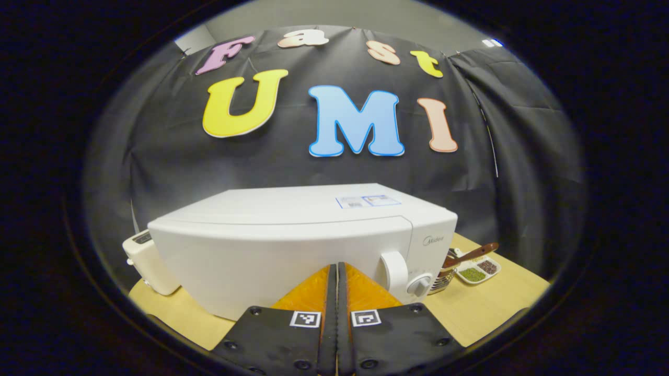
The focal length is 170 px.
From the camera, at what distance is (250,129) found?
487 millimetres

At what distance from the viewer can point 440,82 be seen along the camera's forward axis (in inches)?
23.84

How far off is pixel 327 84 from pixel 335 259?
672mm

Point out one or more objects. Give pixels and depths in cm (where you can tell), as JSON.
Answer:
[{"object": "white box-shaped microwave oven", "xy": [292, 235], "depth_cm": 13.9}, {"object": "small white dial", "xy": [419, 284], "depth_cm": 17.8}, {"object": "cream toaster", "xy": [148, 258]}, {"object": "round white handle", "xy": [394, 271], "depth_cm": 13.4}]

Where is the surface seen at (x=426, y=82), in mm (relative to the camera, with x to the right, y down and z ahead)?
(475, -640, 594)

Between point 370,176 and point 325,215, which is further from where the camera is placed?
point 370,176

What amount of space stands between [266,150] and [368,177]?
0.371 metres

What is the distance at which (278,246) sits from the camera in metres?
0.136

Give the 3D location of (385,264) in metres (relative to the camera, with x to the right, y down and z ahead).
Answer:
(0.050, 0.082, 0.145)

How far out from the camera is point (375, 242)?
0.490 feet

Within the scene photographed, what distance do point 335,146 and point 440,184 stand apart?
1.558ft

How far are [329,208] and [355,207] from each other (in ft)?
0.113

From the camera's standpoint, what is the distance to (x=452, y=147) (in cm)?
61.7

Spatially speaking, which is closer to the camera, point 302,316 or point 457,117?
point 302,316

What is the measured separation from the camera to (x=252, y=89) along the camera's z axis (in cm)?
47.7

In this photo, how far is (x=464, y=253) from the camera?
41.3 cm

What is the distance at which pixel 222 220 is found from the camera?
164mm

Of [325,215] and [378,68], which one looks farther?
[378,68]
